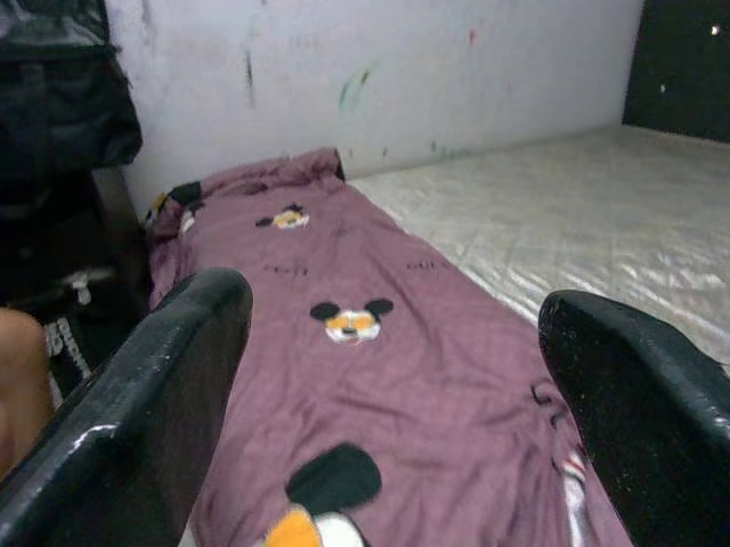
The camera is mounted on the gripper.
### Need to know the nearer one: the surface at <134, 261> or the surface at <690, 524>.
The surface at <690, 524>.

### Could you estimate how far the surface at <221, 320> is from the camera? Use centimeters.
8.2 cm or so.

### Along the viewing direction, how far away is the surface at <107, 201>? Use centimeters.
Estimated at 99.0 cm.

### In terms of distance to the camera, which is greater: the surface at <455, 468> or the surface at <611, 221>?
The surface at <611, 221> is further.

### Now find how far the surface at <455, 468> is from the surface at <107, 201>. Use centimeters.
I'd say 89.5 cm.

